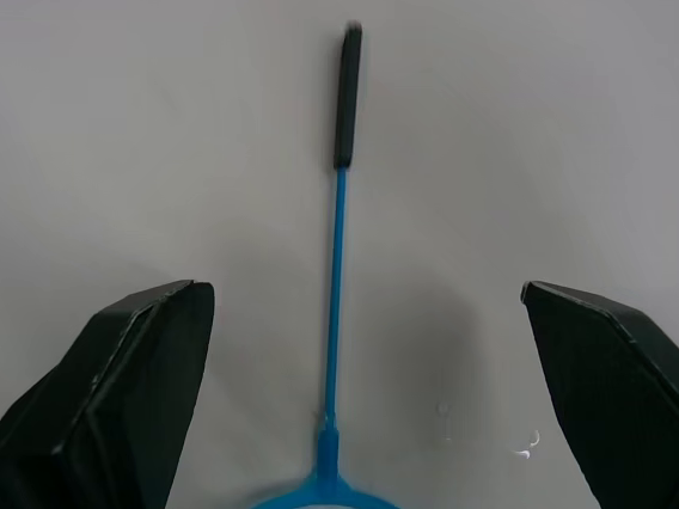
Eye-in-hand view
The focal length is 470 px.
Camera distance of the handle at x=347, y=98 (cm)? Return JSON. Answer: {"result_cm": 11.8}
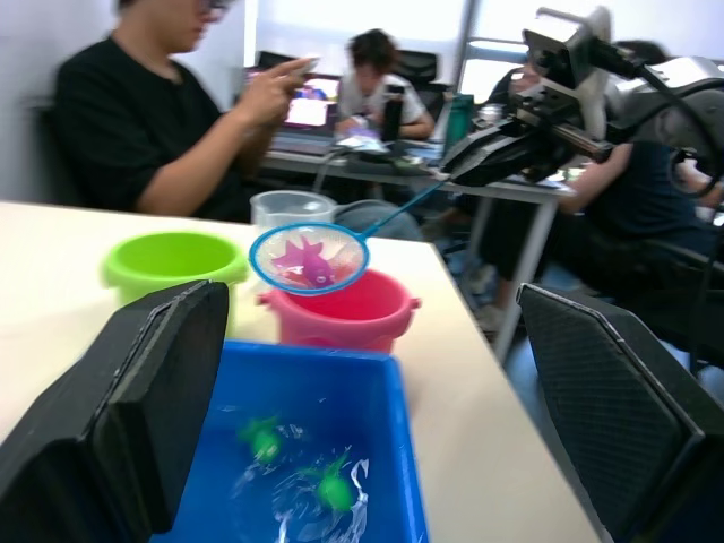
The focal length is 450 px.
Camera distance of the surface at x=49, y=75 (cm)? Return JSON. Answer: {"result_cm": 88.3}
